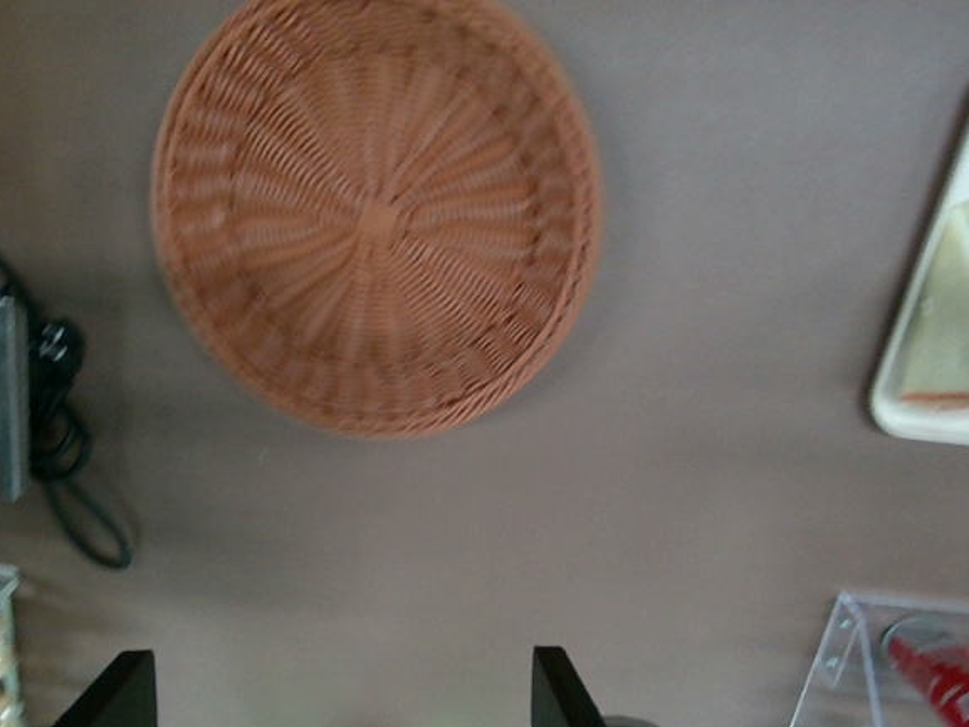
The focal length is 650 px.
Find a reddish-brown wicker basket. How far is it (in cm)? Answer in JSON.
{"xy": [377, 210], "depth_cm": 46.0}
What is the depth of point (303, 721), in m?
0.644
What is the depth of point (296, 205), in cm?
46.3
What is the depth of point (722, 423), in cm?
50.7
